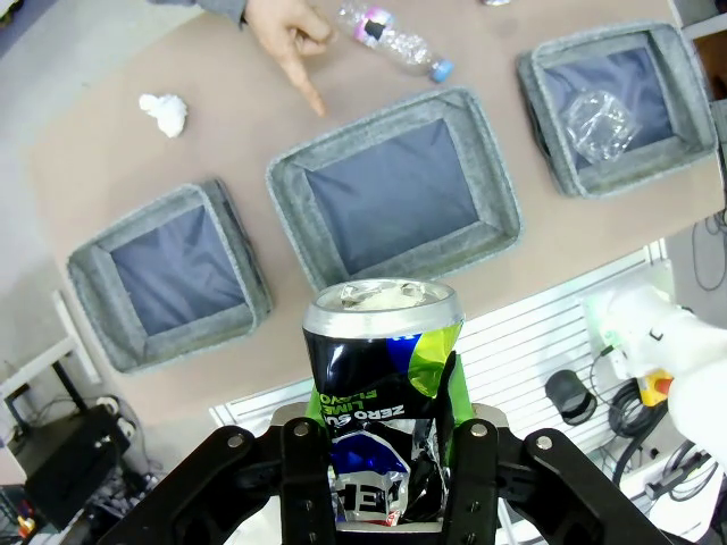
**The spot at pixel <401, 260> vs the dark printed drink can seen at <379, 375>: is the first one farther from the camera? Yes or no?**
Yes

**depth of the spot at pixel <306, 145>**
48.0 centimeters

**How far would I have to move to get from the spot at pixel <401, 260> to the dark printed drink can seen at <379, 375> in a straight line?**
48.8 centimeters

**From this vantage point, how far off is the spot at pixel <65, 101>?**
135.0 centimeters

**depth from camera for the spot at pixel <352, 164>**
55.6 centimeters

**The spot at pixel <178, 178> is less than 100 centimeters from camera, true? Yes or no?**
Yes

